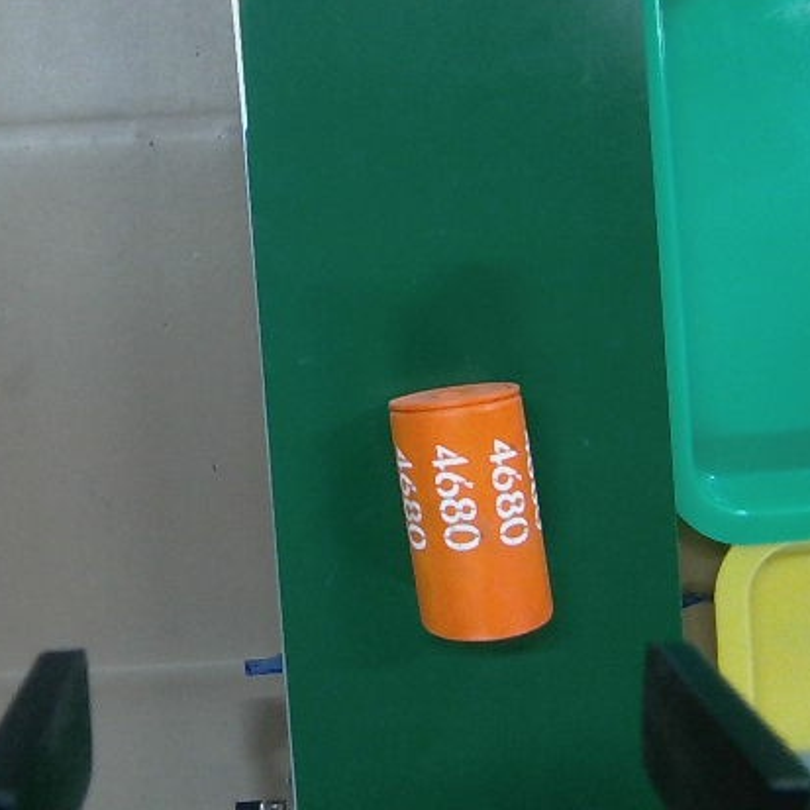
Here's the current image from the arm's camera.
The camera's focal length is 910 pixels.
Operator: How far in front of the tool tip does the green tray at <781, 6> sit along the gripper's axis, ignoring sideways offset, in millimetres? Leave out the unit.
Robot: 255
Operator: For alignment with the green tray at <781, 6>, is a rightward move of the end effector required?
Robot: Yep.
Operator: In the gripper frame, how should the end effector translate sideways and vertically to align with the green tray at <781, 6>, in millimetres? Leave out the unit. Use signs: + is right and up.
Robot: [202, 182]
